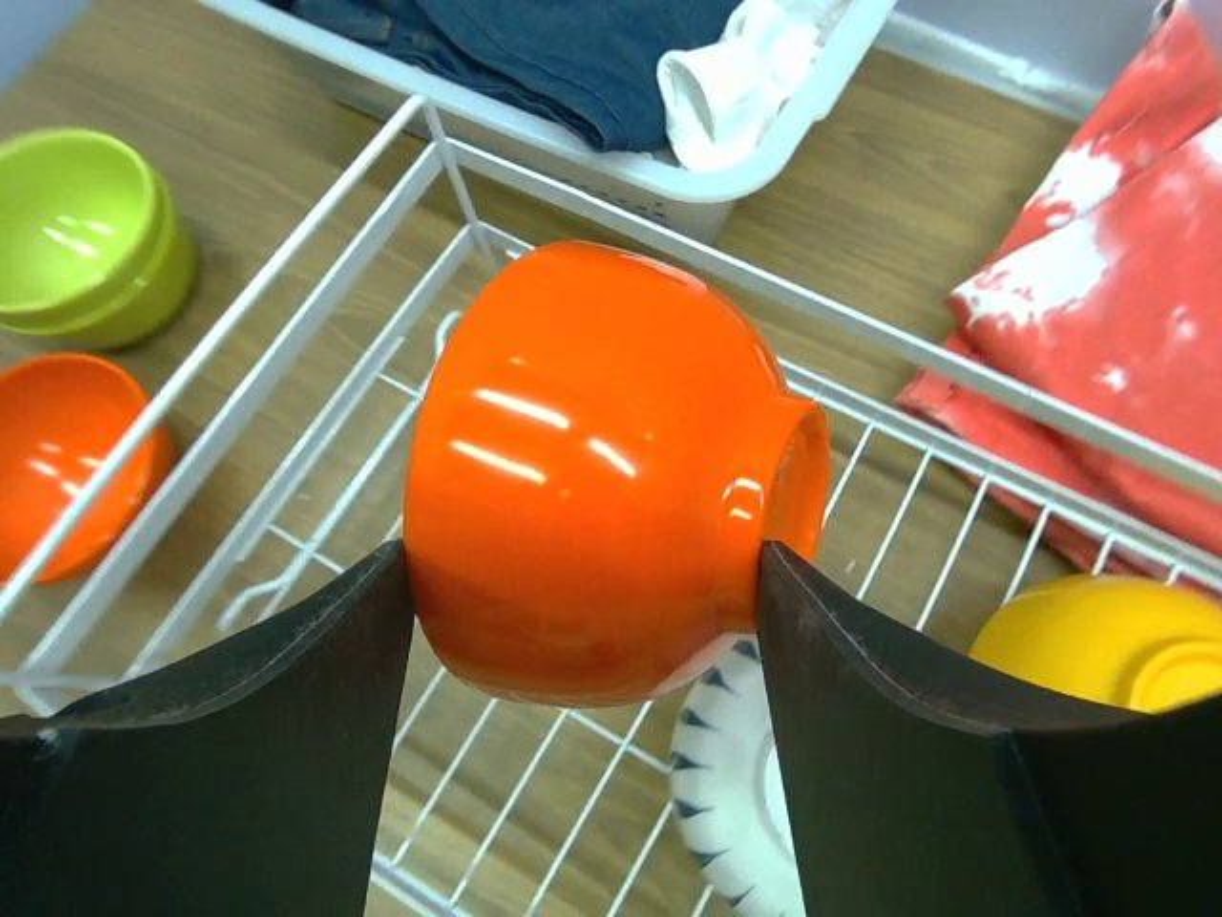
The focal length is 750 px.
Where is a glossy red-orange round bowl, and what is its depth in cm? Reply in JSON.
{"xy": [613, 447], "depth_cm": 13.0}
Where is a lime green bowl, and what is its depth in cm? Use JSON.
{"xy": [83, 201], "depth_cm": 40.6}
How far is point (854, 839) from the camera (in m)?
0.09
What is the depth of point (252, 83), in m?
0.48
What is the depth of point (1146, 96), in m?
0.36
